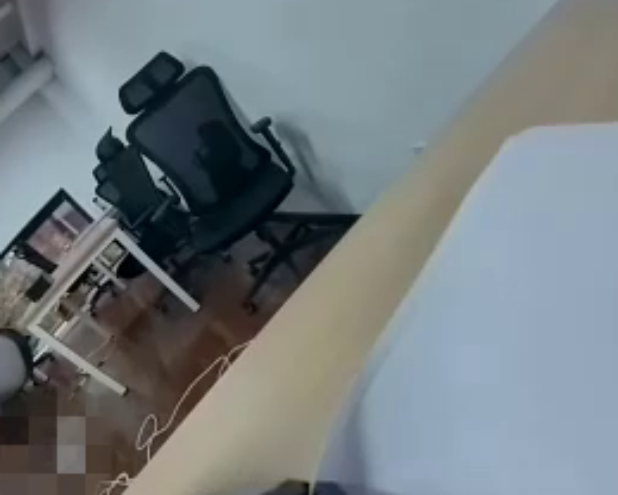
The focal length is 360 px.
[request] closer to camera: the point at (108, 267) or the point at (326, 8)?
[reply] The point at (326, 8).
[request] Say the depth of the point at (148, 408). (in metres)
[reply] Around 1.8 metres.
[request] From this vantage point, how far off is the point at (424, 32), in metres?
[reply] Around 0.9 metres.
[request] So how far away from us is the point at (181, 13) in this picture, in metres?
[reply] Around 1.4 metres.
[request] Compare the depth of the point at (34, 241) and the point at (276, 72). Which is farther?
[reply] The point at (34, 241).
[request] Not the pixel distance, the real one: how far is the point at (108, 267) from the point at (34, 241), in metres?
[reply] Around 1.7 metres.
